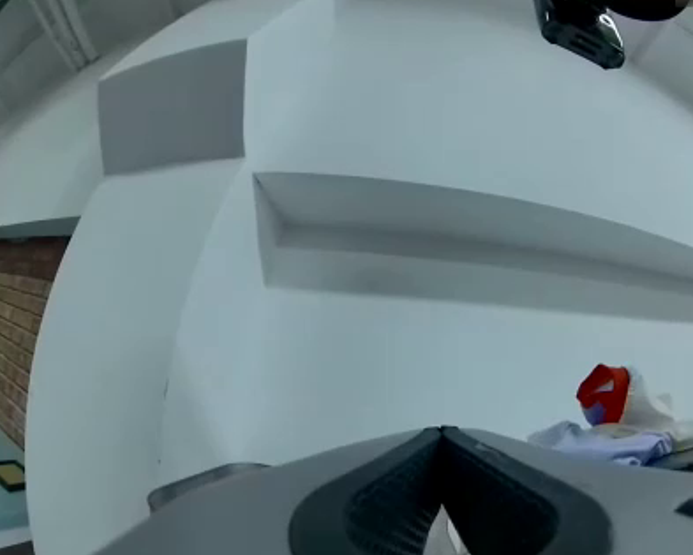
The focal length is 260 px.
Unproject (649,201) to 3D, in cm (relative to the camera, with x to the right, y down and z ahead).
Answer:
(66.8, -20.2, 34.6)

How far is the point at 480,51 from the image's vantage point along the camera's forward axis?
58.9 cm

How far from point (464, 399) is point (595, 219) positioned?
43.0cm

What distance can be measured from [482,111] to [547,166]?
0.189 m

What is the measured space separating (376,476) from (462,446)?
3.4 cm

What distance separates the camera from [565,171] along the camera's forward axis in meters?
0.395

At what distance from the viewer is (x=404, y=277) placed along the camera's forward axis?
0.512m

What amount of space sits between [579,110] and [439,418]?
2.741 ft

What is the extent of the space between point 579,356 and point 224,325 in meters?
0.655

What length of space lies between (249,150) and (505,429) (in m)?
0.652

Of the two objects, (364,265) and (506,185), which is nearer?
(506,185)

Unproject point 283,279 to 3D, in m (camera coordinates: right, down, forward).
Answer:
(-0.126, 0.003, 0.547)

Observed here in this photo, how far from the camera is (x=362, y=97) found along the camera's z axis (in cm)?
51.8

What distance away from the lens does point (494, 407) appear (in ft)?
1.256

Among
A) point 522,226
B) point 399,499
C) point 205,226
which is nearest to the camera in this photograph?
point 399,499

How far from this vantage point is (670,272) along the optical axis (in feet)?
1.268

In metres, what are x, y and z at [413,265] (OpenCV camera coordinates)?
(0.131, -0.026, 0.520)

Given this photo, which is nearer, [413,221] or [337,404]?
[337,404]

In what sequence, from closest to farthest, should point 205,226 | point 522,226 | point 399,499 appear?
point 399,499 < point 205,226 < point 522,226

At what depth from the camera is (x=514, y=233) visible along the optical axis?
1.526 feet

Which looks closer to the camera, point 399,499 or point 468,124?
point 399,499

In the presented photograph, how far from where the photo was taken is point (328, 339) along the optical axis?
48.5cm

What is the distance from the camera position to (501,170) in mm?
406
